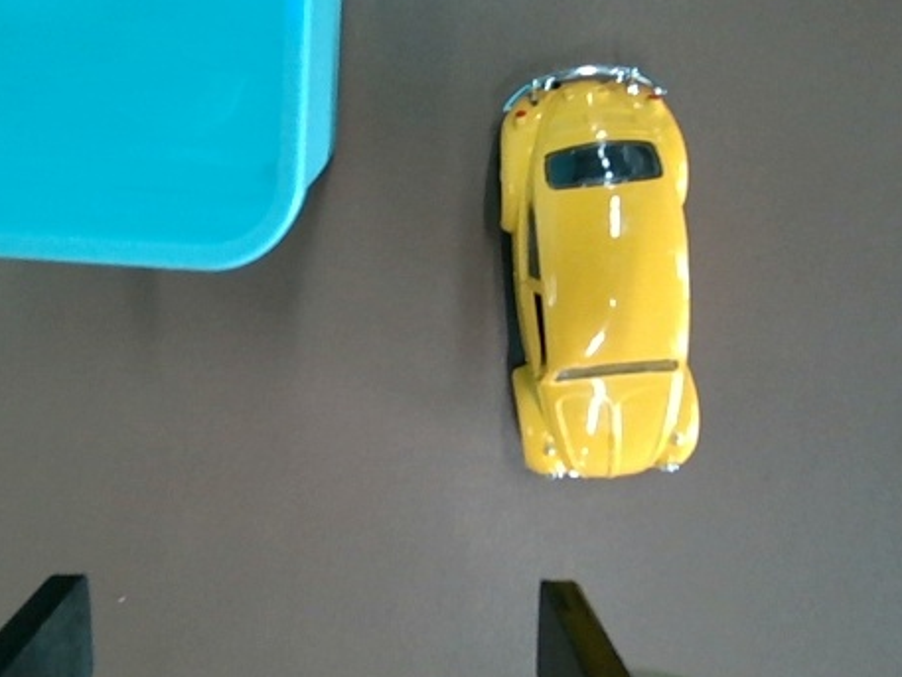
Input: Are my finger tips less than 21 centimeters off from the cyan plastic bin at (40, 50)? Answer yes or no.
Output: yes
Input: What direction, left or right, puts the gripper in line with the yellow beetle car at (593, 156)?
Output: right
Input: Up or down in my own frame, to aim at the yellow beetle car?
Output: up
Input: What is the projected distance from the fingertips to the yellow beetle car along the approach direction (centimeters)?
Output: roughly 3.7 centimeters
